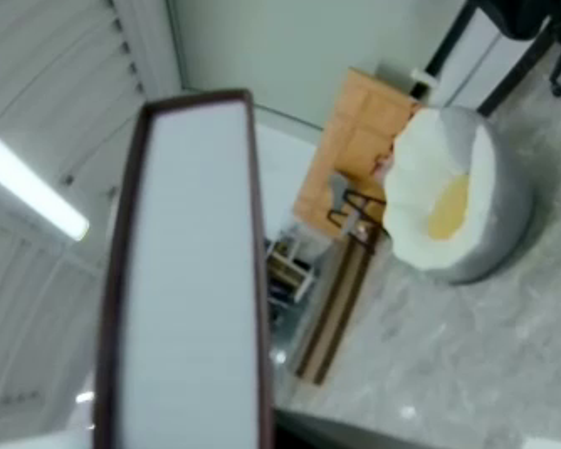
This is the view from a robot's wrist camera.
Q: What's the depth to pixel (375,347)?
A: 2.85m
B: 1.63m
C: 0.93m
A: B
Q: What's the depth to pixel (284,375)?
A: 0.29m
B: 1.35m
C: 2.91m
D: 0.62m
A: C
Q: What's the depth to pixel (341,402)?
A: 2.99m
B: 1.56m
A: B
